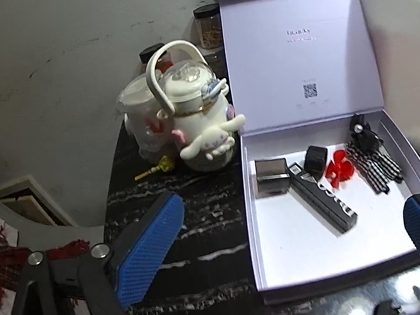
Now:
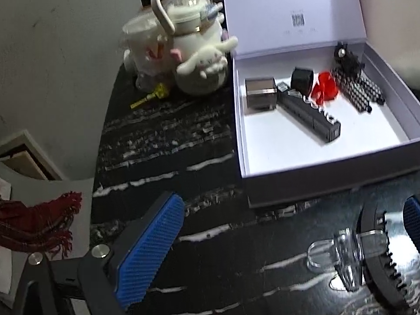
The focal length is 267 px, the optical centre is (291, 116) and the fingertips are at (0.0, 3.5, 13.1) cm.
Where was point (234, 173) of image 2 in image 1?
[247, 267]
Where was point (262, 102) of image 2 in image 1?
[273, 187]
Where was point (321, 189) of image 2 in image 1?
[337, 285]
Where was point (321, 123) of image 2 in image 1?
[337, 214]
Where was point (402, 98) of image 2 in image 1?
out of view
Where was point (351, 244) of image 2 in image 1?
out of view
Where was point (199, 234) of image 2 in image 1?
out of view
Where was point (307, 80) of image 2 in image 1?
[321, 161]
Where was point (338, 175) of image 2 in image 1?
[355, 277]
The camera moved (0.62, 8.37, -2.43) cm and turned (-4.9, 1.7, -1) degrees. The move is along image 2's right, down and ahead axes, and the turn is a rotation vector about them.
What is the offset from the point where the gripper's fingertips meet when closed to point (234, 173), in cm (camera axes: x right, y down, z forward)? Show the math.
Match in image 1: (247, 267)
Lens distortion: too large to triangulate
Estimated depth ≈ 31.6 cm
Right of the camera ≈ -6.9 cm
Down from the camera ≈ 6.9 cm
From the fingertips = (right, down, depth) − fingertips = (-6.9, 6.9, 31.6) − (0.0, 3.5, 13.1) = (-6.9, 3.4, 18.5) cm
Is that point where the fingertips would close? no
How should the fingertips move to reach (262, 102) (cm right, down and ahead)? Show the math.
Match in image 1: (273, 187)
Lens distortion: small
Corrected for the turn = (273, 187) rotated by (4.9, -1.7, 1) degrees = (264, 163)
Parallax in y = 163 − 102 = 61 px
Pixels from centre = 163 − 116 = 47 px
Depth = (focal length × move down − pixels from centre × move ahead) ÷ parallax = (267 × 8.37 − 47 × (-2.43)) ÷ 61 = (2234.79 − (-114.21)) ÷ 61 = 2349 ÷ 61 = 38.5 cm
Right of the camera = (x − centre x) × depth ÷ focal length = (262 − 291) × 38.5 ÷ 267 = -4.2 cm
Down from the camera = (y − centre y) × depth ÷ focal length = (102 − 116) × 38.5 ÷ 267 = -2.0 cm
From the fingertips = (right, down, depth) − fingertips = (-4.2, -2.0, 38.5) − (0.0, 3.5, 13.1) = (-4.2, -5.5, 25.4) cm
Is that point where the fingertips would close? no
